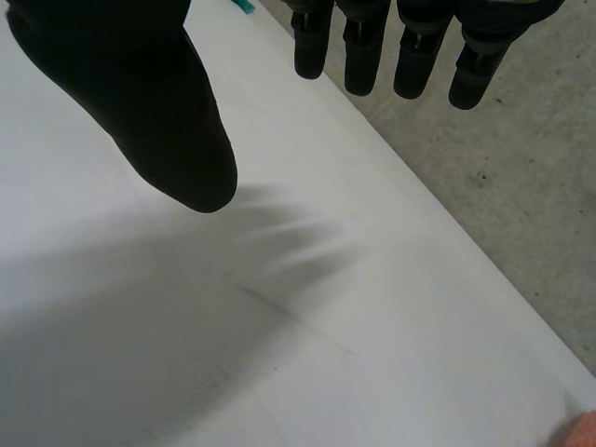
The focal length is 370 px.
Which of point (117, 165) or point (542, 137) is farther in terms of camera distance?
point (542, 137)

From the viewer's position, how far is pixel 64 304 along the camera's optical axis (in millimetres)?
128

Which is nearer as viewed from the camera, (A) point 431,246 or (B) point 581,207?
(A) point 431,246

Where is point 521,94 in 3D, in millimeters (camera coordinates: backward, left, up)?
(-542, -339, 188)

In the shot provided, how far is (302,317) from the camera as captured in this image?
0.656ft

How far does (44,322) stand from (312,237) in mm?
172

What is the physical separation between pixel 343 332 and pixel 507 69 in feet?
1.750

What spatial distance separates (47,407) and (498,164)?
622mm

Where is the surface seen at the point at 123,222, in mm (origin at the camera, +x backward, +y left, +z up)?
(-166, 78, -1)

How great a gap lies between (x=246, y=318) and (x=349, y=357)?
0.067 meters

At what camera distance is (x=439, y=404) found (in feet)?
0.745

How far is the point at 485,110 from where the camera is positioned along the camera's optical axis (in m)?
0.571

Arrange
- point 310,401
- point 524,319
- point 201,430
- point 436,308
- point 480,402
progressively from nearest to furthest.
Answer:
1. point 201,430
2. point 310,401
3. point 480,402
4. point 436,308
5. point 524,319

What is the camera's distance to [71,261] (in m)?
0.139

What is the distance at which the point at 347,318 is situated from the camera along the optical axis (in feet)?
0.738

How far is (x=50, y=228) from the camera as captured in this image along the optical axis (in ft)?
0.468

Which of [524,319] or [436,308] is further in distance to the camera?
[524,319]

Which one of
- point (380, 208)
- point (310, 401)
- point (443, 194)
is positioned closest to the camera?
point (310, 401)

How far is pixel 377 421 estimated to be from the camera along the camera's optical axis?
18.5cm

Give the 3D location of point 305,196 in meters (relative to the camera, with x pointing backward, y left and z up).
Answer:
(-0.297, -0.009, 0.020)

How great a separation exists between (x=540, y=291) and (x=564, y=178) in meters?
0.173

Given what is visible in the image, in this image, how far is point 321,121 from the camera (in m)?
0.464

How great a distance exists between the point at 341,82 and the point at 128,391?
2.215 ft
